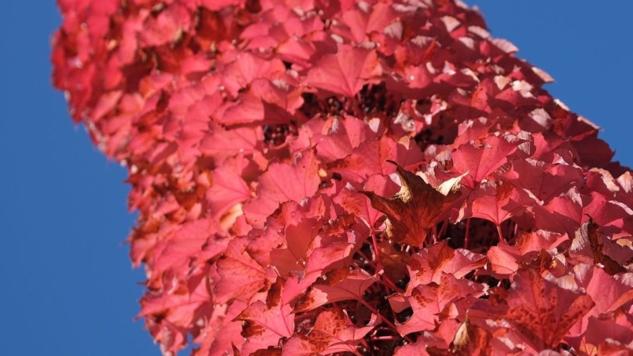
The image puts the ivy leaf located at (415, 206) at a depth of 5 ft.
